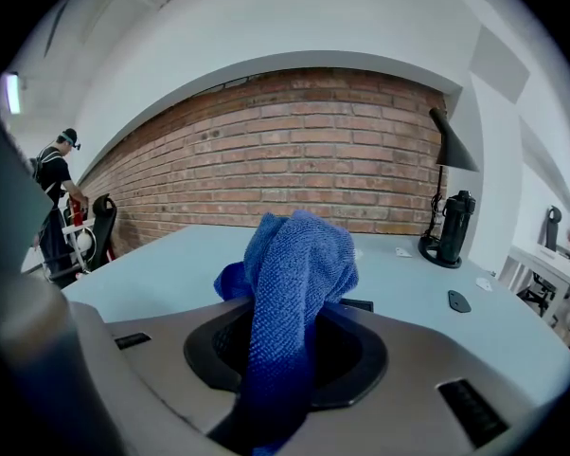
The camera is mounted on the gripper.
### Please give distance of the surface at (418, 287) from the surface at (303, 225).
About 34.5 cm

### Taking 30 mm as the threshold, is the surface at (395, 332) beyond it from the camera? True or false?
True

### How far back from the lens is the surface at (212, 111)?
About 52.9 cm

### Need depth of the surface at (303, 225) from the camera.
About 8.7 cm

